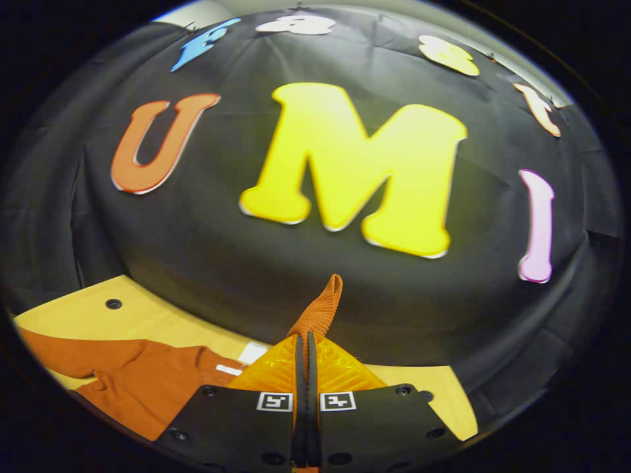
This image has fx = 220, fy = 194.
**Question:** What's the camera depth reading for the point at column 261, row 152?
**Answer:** ~35.5 cm

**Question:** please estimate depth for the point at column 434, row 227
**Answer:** ~36.6 cm

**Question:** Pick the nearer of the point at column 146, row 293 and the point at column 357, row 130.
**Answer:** The point at column 357, row 130

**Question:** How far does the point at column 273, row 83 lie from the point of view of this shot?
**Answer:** ~33.0 cm

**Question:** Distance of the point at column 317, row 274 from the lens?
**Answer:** ~40.6 cm

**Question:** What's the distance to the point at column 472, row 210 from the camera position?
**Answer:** ~35.2 cm

